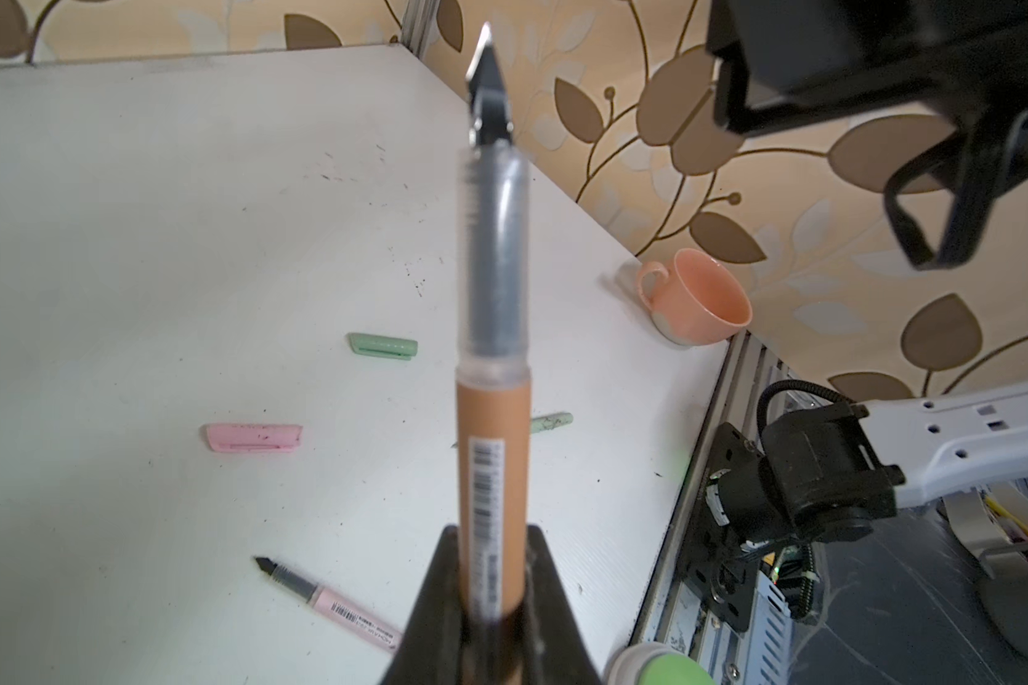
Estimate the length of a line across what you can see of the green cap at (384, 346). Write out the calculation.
Actual size ~ 5.9 cm
Edge pixels: (348, 342), (417, 351)
Apparent size = sqrt((417 - 348)**2 + (351 - 342)**2) = 70 px
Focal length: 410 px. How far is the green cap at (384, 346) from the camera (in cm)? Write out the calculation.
Depth = focal length * actual size / apparent size = 410 * 5.9 / 70 = 34.6 cm
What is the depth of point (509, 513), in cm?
6.6
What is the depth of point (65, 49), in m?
0.421
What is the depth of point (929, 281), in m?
0.503
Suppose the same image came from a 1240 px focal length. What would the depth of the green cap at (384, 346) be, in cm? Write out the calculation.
Depth = focal length * actual size / apparent size = 1240 * 5.9 / 70 = 104.5 cm
